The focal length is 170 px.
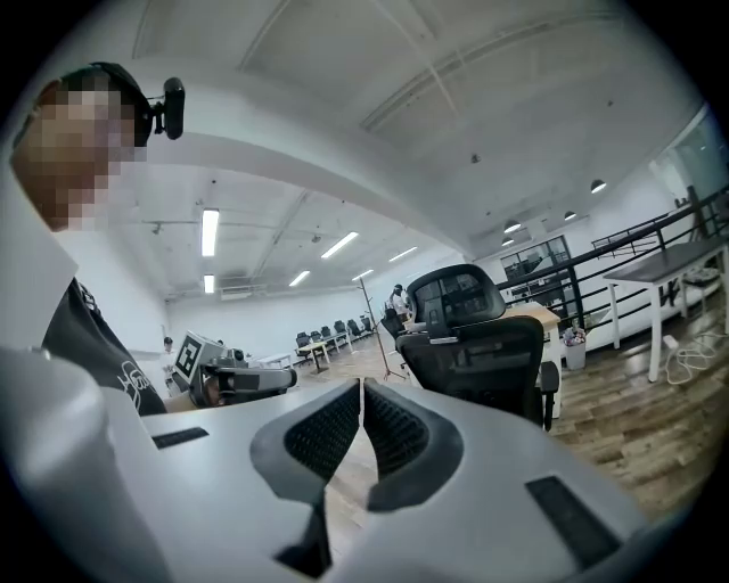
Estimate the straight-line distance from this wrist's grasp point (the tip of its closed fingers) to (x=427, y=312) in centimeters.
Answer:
44.4

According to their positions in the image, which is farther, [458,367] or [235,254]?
[235,254]

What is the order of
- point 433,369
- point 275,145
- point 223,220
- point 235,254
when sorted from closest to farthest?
point 433,369 < point 275,145 < point 223,220 < point 235,254

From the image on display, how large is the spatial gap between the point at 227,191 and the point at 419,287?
3011 millimetres

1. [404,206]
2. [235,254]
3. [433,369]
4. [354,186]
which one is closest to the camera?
[433,369]

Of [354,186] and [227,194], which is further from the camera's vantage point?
[227,194]

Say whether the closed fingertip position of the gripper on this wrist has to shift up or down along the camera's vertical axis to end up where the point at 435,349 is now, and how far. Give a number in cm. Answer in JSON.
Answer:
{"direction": "down", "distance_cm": 13.9}

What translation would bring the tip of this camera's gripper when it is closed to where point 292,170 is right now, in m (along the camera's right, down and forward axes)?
(-0.461, -0.862, 0.831)

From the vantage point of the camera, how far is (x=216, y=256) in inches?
129.49

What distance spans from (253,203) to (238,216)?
17.17 inches

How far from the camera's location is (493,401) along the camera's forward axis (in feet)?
1.543

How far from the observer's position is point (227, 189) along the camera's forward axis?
1.909m

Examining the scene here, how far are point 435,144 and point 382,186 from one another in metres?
1.877

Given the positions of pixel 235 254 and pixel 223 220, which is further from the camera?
pixel 235 254

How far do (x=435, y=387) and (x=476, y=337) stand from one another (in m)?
0.342

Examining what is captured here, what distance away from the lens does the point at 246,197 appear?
2236mm

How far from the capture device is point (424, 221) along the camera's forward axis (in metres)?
2.297

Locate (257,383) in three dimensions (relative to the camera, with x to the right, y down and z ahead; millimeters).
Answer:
(-125, 106, 172)

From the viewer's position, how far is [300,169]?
37.35 inches

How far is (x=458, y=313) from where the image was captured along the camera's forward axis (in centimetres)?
47.7

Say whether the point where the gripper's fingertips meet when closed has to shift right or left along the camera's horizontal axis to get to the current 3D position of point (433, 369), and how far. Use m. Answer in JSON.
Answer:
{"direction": "right", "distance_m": 0.277}

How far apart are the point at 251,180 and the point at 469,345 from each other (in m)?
3.064

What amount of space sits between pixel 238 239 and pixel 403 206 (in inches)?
133.94

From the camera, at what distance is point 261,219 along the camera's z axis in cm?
286.0

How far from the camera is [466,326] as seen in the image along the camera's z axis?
17.45 inches

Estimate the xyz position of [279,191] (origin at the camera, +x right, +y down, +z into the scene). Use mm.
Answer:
(-1380, -1678, 2425)

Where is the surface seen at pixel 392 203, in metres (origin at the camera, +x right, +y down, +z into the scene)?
(0.300, -0.950, 1.670)
